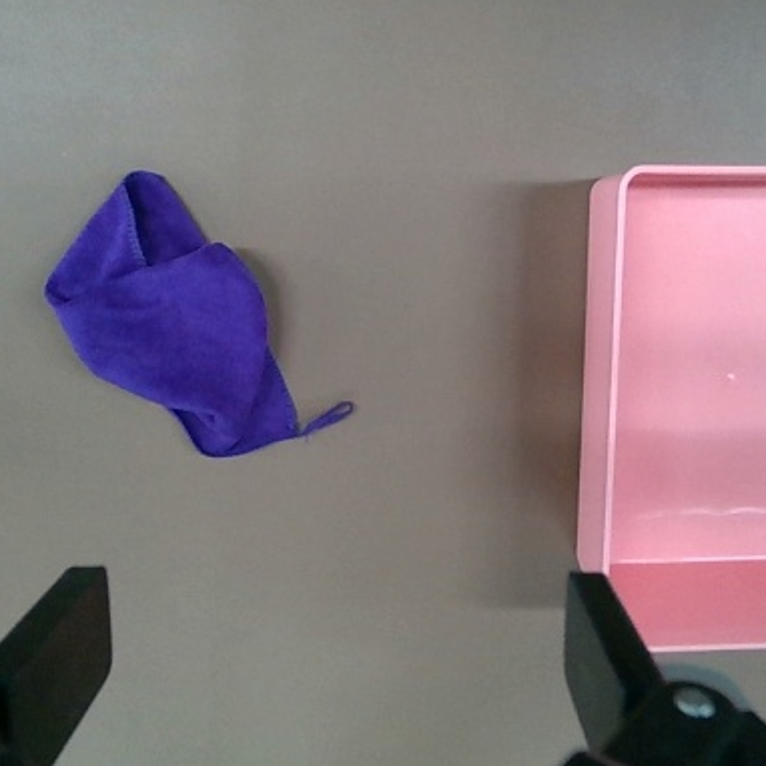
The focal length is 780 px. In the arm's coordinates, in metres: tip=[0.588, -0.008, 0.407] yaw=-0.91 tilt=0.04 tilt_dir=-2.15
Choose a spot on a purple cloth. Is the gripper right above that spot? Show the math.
Purple cloth: pixel (159, 307)
Where the gripper would land: (370, 302)
Gap right in the image ~ -0.144 m
Gap up in the image ~ 0.004 m
Image right, in the arm's axes = (cos(yaw), sin(yaw)) = (cos(-0.91), sin(-0.91)) = (0.614, -0.790)
Image up, in the arm's axes = (-sin(yaw), cos(yaw)) = (0.790, 0.614)
Move = gap right * image right + gap up * image up = -0.144 * (0.614, -0.790) + 0.004 * (0.790, 0.614) = (-0.085, 0.116) m
Target = tip + move = (0.588, -0.008) + (-0.085, 0.116) = (0.503, 0.108) m
Distance to move = sqrt((-0.085)**2 + 0.116**2) = 0.144 m
Lined up (within 0.02 m)? 0.144 >= 0.02, so no
